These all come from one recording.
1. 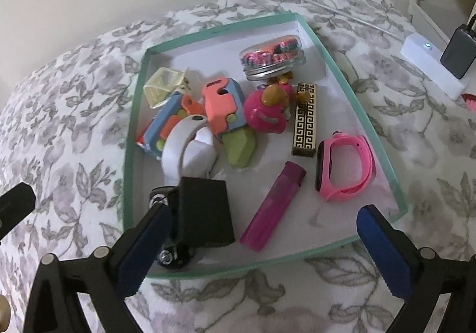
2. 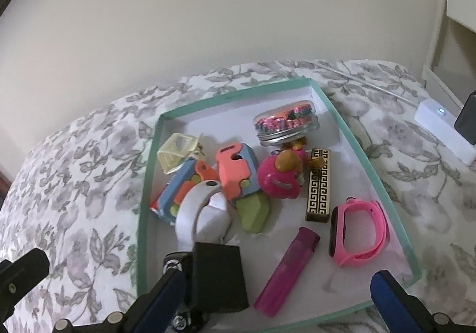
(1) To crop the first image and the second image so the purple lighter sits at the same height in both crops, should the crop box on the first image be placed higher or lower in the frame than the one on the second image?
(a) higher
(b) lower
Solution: a
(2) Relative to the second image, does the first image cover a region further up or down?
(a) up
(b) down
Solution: b
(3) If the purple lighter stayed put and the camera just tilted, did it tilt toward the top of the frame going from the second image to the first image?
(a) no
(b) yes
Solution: a
